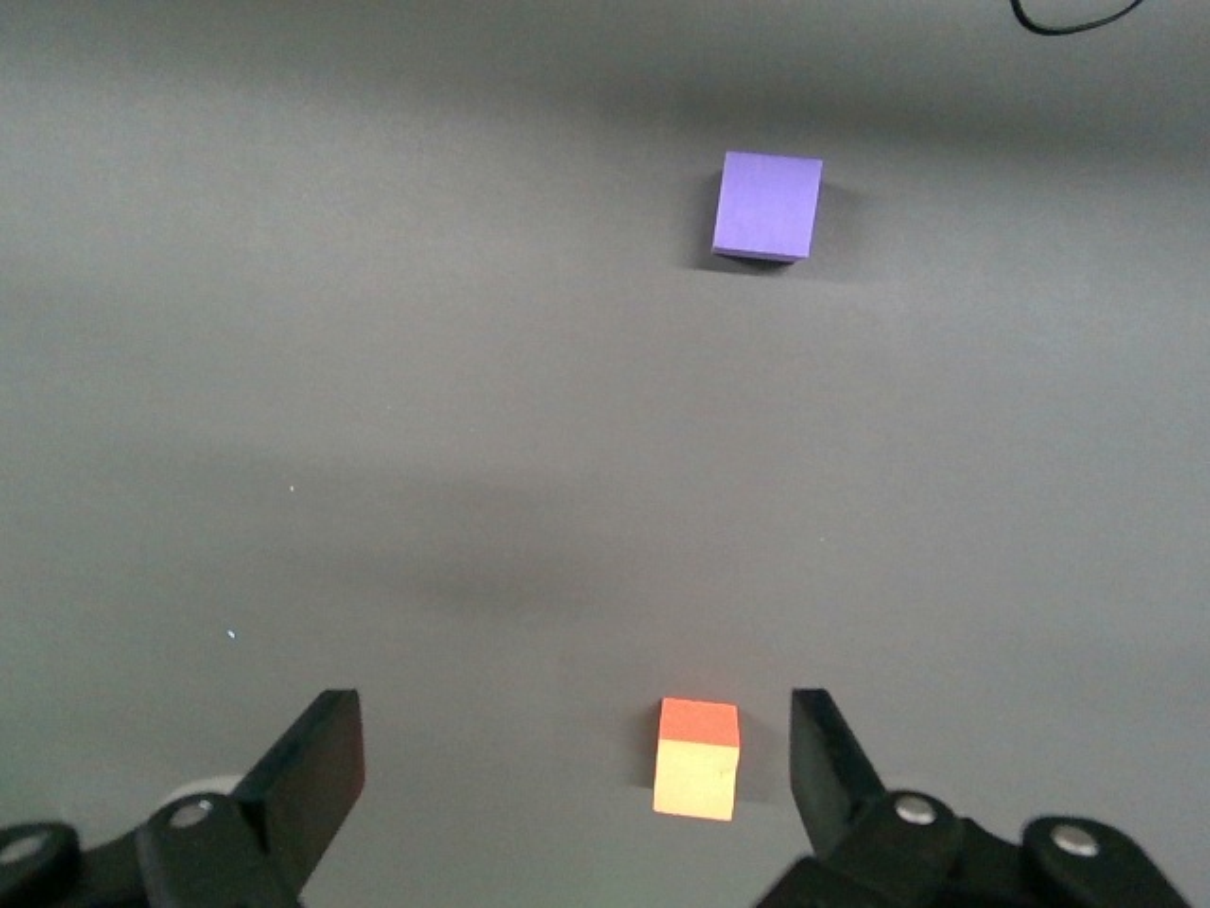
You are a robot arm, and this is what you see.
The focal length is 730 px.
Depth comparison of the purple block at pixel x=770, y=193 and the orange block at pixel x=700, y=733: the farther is the orange block.
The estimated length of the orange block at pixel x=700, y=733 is 3.3 inches.
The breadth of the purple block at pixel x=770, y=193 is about 2.4 inches.
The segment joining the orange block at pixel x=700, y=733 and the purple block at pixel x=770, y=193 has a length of 15.4 inches.
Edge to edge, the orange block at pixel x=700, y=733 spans 2.3 inches.
